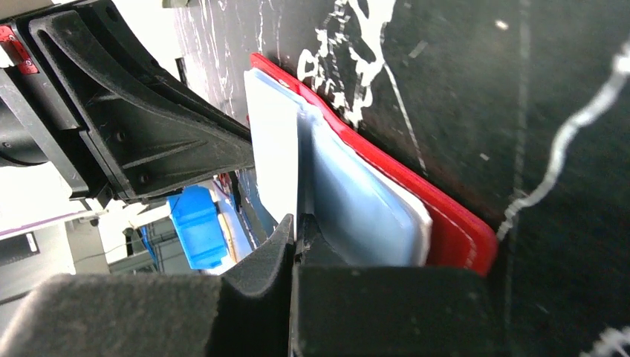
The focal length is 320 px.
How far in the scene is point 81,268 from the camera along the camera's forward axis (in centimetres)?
91.5

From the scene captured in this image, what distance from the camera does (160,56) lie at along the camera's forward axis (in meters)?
0.67

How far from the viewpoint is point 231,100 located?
0.988ft

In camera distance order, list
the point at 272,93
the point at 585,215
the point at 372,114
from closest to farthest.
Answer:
the point at 585,215 → the point at 372,114 → the point at 272,93

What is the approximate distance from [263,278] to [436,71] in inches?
2.44

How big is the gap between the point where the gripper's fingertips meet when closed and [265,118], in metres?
0.05

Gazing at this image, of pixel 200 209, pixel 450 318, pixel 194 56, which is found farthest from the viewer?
pixel 200 209

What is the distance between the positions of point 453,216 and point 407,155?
0.89 inches

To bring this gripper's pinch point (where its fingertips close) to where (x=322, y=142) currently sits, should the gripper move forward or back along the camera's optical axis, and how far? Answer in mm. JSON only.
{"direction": "back", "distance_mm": 27}

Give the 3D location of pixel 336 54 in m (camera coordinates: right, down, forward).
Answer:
(0.007, -0.044, 0.111)

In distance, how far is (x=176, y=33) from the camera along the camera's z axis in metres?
0.60

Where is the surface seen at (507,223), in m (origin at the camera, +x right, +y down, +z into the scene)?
(0.041, 0.009, 0.068)

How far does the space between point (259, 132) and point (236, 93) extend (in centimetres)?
11.5

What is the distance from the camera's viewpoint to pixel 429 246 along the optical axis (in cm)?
8.4

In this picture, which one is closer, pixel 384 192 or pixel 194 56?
pixel 384 192

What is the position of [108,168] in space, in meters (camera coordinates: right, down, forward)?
(-0.116, -0.007, 0.178)

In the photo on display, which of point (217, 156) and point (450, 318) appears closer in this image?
point (450, 318)

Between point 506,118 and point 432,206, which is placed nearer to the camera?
point 506,118

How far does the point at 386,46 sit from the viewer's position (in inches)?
3.40

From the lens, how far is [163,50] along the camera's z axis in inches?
26.36

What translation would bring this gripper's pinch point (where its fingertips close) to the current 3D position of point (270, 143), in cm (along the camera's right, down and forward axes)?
(-1.5, -3.7, 1.5)

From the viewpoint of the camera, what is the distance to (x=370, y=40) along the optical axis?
92 mm

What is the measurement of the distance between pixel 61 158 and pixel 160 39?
23.35 inches

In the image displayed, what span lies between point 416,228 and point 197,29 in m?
0.37

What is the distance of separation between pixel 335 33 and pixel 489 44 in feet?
0.19

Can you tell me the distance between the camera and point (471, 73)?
0.07 metres

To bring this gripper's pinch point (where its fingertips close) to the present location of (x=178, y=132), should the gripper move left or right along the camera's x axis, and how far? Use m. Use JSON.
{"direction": "left", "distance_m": 0.070}
